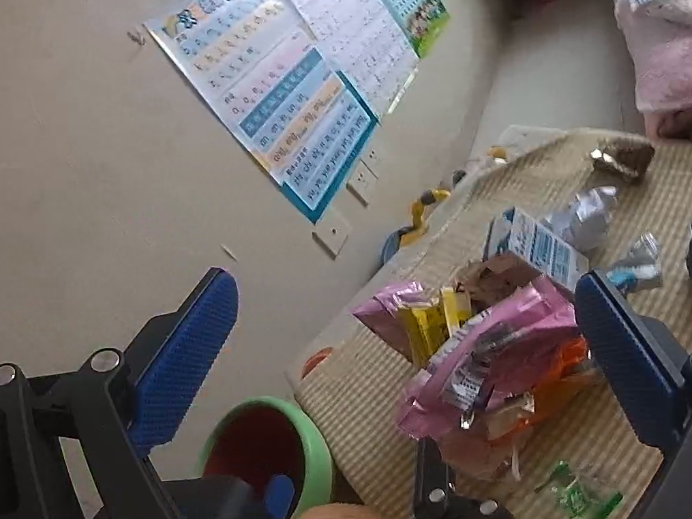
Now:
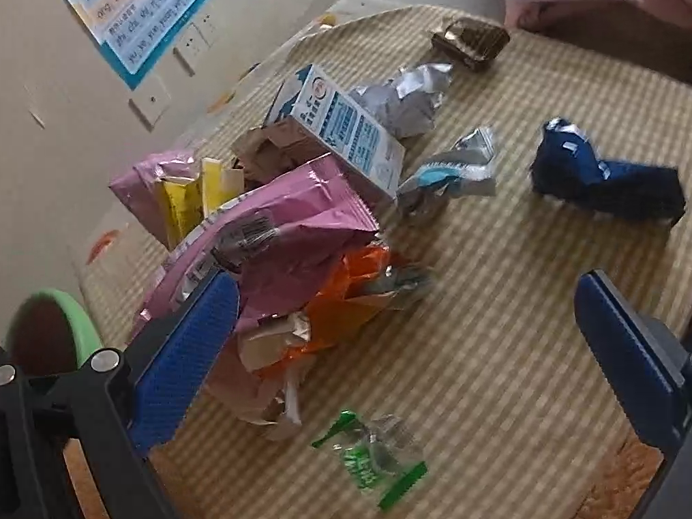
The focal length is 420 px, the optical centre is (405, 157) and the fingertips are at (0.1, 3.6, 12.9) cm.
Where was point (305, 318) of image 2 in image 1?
[532, 396]
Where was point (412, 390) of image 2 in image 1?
[610, 441]
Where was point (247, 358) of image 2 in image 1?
[493, 429]
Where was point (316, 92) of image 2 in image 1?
[522, 228]
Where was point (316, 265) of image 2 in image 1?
[544, 355]
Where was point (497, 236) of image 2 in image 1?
[666, 316]
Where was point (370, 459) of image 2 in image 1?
[581, 493]
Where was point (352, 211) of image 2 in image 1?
[567, 313]
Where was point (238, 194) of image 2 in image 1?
[476, 312]
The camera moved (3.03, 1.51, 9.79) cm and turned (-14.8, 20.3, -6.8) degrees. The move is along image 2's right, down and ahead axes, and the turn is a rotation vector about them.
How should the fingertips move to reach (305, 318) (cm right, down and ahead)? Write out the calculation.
Same point in image 1: (532, 396)
Lens distortion: too large to triangulate
Depth ≈ 22.7 cm
Right of the camera ≈ -5.8 cm
Down from the camera ≈ 9.3 cm
Offset = (right, down, depth) − fingertips = (-5.8, 9.3, 22.7) − (0.1, 3.6, 12.9) = (-5.9, 5.7, 9.8) cm
Would closing now pinch that exact spot? no
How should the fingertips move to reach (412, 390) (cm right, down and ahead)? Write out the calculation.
Same point in image 1: (610, 441)
Lens distortion: too large to triangulate
Depth ≈ 23.7 cm
Right of the camera ≈ 0.4 cm
Down from the camera ≈ 14.8 cm
Offset = (right, down, depth) − fingertips = (0.4, 14.8, 23.7) − (0.1, 3.6, 12.9) = (0.3, 11.2, 10.8) cm
Would closing now pinch that exact spot? no
